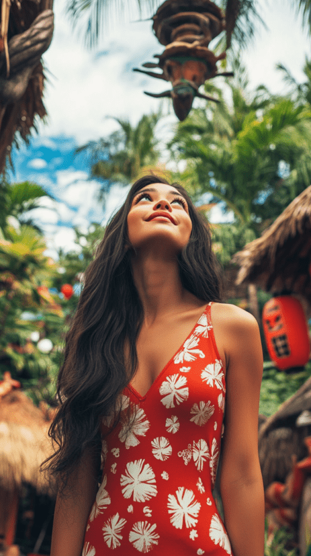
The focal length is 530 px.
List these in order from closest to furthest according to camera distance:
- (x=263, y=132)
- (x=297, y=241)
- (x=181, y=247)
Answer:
(x=181, y=247) < (x=297, y=241) < (x=263, y=132)

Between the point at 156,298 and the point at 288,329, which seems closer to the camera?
the point at 156,298

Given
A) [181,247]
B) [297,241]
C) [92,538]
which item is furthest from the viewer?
[297,241]

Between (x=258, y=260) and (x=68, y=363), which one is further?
(x=258, y=260)

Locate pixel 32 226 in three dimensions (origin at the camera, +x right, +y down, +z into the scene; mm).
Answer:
(-2633, -1094, 11254)

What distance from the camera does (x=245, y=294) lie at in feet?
41.2

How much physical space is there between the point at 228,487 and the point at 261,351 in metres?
0.36

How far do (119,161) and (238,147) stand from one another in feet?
13.6

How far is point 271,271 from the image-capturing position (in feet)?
17.0

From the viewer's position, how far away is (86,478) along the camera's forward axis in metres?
1.35

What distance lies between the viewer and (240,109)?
13.2 meters

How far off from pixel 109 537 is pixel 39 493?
36.0ft

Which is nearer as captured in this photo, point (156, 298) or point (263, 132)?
point (156, 298)

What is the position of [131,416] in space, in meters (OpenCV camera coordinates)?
(-0.06, 0.33, 1.26)

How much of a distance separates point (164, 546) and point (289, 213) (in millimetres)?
4092

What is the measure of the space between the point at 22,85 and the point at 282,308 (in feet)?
11.1

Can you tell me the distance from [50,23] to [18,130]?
113 cm

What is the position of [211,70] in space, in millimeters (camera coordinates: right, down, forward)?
(332, -1223, 3099)

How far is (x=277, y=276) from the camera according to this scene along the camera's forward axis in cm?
530

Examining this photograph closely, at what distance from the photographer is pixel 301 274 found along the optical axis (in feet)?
17.4

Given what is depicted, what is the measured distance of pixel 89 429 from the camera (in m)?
1.30

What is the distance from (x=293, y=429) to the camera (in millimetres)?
7239

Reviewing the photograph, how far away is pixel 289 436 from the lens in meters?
7.23
